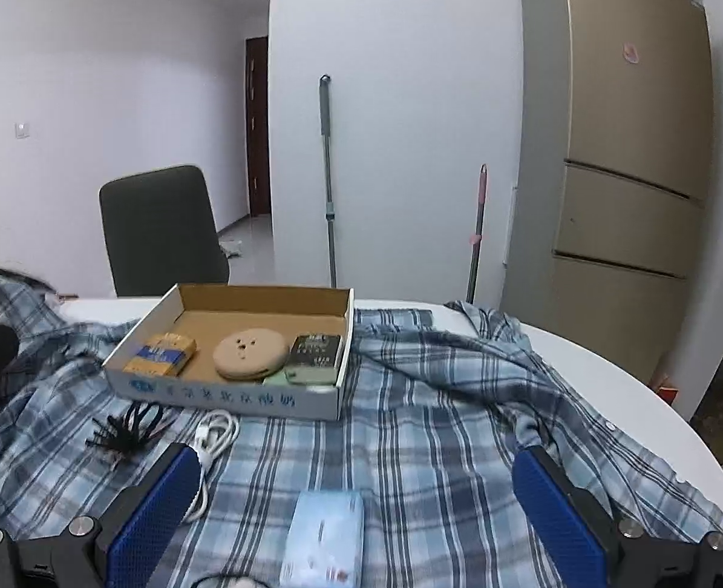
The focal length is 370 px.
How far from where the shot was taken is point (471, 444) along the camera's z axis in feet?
0.929

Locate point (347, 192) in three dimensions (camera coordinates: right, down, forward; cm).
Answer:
(-5.2, -39.5, 141.3)

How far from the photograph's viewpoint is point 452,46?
112.9 cm

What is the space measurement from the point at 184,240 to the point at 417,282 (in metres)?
0.916

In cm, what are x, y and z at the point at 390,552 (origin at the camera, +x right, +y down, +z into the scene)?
(2.0, 16.3, 19.5)

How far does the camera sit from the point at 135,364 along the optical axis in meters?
0.334

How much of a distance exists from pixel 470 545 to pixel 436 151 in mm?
1330

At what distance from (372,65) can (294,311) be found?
3.777 ft

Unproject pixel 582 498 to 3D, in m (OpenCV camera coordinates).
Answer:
(0.052, 0.045, 0.065)

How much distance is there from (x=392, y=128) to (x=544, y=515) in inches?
54.97

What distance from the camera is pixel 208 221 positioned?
3.786ft

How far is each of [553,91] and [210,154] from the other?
10.449ft

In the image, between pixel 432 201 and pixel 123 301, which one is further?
pixel 432 201

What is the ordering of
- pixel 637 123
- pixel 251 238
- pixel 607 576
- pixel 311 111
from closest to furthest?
1. pixel 607 576
2. pixel 637 123
3. pixel 311 111
4. pixel 251 238

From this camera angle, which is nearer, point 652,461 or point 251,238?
point 652,461

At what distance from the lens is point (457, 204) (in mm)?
1377

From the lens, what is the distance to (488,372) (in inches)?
12.51

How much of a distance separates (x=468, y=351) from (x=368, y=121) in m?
1.179

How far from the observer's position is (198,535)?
196mm

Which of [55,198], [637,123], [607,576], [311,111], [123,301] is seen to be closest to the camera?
[607,576]

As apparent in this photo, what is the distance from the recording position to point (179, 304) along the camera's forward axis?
46.2cm

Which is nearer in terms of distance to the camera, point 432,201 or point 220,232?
point 432,201

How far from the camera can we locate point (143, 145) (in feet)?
7.256
